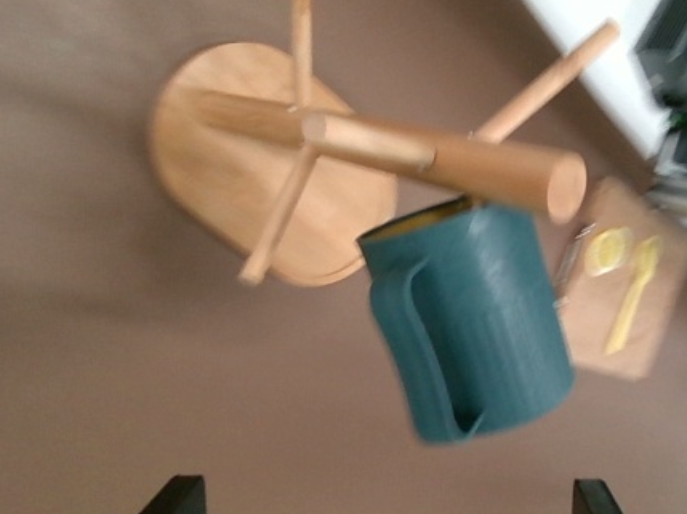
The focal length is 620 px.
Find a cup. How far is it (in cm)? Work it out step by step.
Pixel: (463, 295)
Edges: (435, 207), (500, 430)
Apparent size = √((500 − 435)² + (430 − 207)²) = 232 px
Real size ≈ 9.8 cm
Depth = focal length × real size ÷ apparent size = 620 × 9.8 ÷ 232 = 26.2 cm
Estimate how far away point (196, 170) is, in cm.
41.5
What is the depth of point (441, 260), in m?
0.245
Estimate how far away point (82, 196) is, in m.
0.375
